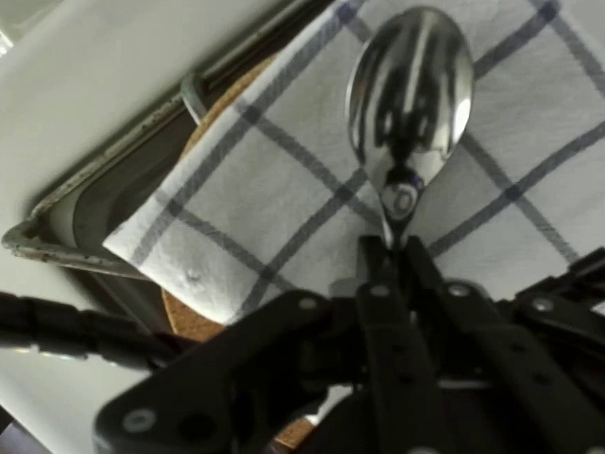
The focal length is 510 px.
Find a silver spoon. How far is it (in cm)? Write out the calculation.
Position in the image: (414, 86)
Opposite edges: (346, 93), (454, 147)
Size in the image = sqrt((454 - 346)^2 + (147 - 93)^2) = 121 px
Real size: about 3.4 cm
Distance from the camera = focal length * real size / size in the image = 510 * 3.4 / 121 = 14.3 cm
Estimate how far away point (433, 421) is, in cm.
7.5
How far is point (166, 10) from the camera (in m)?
0.20
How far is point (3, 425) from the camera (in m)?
1.39
